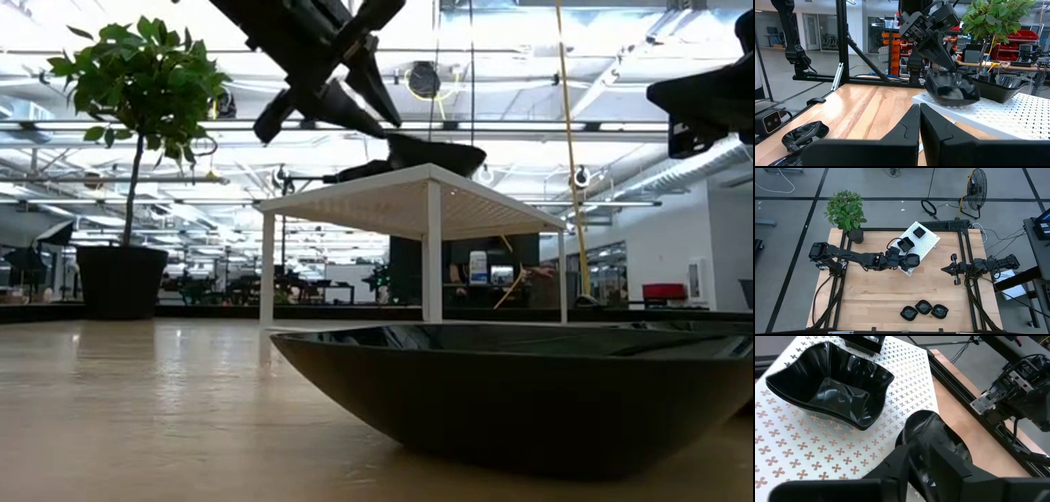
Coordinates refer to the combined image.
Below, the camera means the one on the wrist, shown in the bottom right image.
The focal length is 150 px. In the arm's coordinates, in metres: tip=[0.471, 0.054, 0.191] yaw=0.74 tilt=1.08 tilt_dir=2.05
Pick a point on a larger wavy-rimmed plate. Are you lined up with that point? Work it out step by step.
Larger wavy-rimmed plate: at (829, 384)
Spot straight below the gripper: (889, 472)
Gap right in the image ~ -0.082 m
Gap up in the image ~ 0.085 m
Image right, in the arm's axes = (cos(yaw), sin(yaw)) = (cos(0.74), sin(0.74)) = (0.738, 0.674)
Image up, in the arm's axes = (-sin(yaw), cos(yaw)) = (-0.674, 0.738)
Move = gap right * image right + gap up * image up = -0.082 * (0.738, 0.674) + 0.085 * (-0.674, 0.738) = (-0.118, 0.007) m
New position = tip + move = (0.471, 0.054) + (-0.118, 0.007) = (0.353, 0.061) m
Distance to move = sqrt((-0.118)**2 + 0.007**2) = 0.118 m
Lined up (within 0.02 m)? 0.118 >= 0.02, so no
